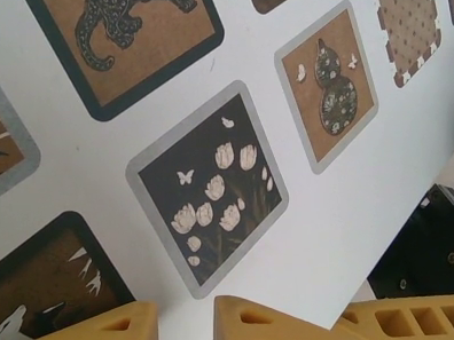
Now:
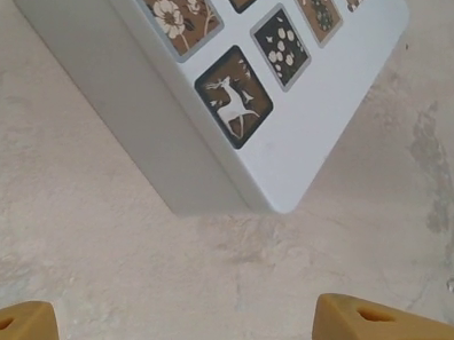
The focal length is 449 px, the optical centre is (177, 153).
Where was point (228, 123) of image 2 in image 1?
out of view
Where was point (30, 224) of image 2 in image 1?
out of view
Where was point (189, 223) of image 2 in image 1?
out of view
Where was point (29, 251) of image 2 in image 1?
out of view
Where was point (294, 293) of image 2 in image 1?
out of view
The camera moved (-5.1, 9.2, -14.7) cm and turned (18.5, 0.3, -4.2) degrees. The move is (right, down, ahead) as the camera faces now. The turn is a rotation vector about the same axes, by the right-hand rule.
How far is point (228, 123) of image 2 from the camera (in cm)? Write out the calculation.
Match in image 1: out of view, so can't triangulate
Depth ~ 21.0 cm
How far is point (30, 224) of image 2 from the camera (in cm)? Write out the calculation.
Match in image 1: out of view, so can't triangulate
Depth ~ 23.0 cm
